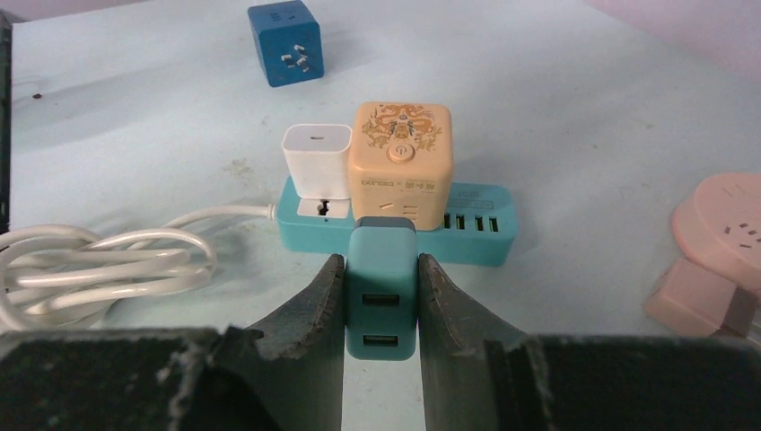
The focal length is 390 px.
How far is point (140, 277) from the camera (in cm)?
23.8
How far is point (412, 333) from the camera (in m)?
0.134
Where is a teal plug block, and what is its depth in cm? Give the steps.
Position in the image: (381, 258)
Opposite edges: (381, 217), (381, 359)
Size in the image = 359 - 217 = 142 px
Actual size ≈ 5.3 cm
Distance from the camera = focal length · actual size / size in the image = 390 · 5.3 / 142 = 14.6 cm
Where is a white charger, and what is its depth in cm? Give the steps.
Position in the image: (315, 143)
Opposite edges: (315, 199), (317, 124)
Size in the image = √((317 - 315)² + (199 - 124)²) = 75 px
Actual size ≈ 4.8 cm
Distance from the camera = focal length · actual size / size in the image = 390 · 4.8 / 75 = 25.0 cm
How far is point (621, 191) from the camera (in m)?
0.314
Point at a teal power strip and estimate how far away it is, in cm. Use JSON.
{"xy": [474, 237], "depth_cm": 24.5}
